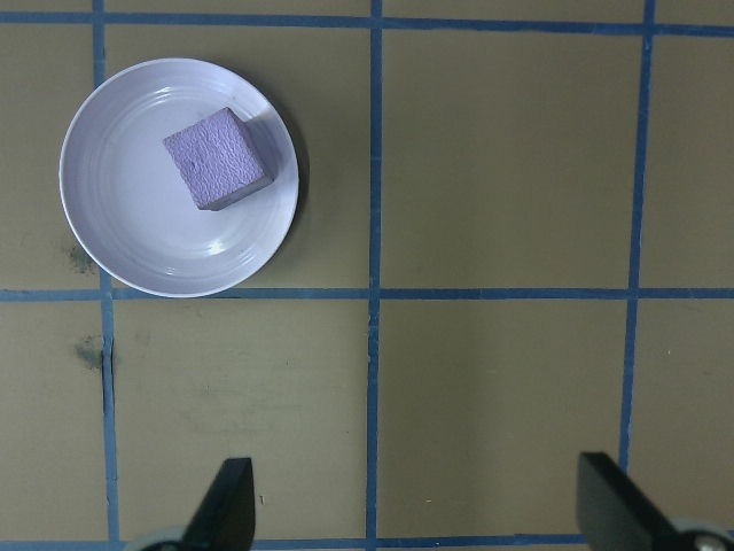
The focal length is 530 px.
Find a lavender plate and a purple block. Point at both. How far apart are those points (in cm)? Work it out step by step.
Lavender plate: at (150, 241), depth ≈ 46.7 cm
Purple block: at (219, 156), depth ≈ 40.6 cm
Offset across the image ≈ 10.0 cm
Depth offset = 46.7 − 40.6 = 6.1 cm
Total distance = √(offset across the image² + depth offset²) = √(10.0² + 6.1²) = 11.7 cm
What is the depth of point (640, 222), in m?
0.485
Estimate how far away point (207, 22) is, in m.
0.460
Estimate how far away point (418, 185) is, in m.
0.477
